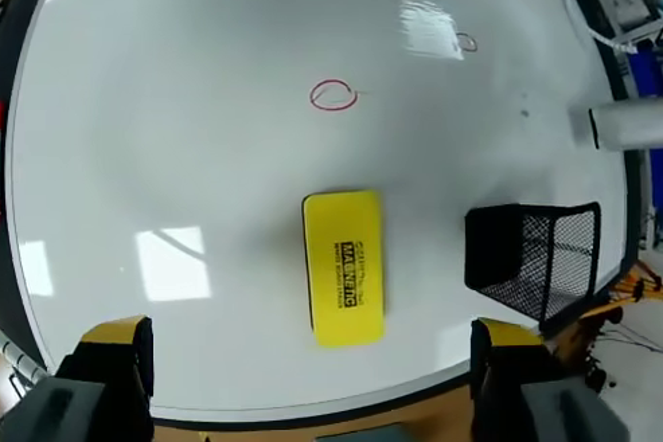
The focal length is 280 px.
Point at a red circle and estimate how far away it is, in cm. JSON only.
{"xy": [315, 93], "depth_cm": 20.3}
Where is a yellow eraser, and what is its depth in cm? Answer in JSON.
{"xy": [342, 221], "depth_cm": 17.9}
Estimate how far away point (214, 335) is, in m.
0.197
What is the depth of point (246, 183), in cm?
19.8
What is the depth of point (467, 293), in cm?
21.9
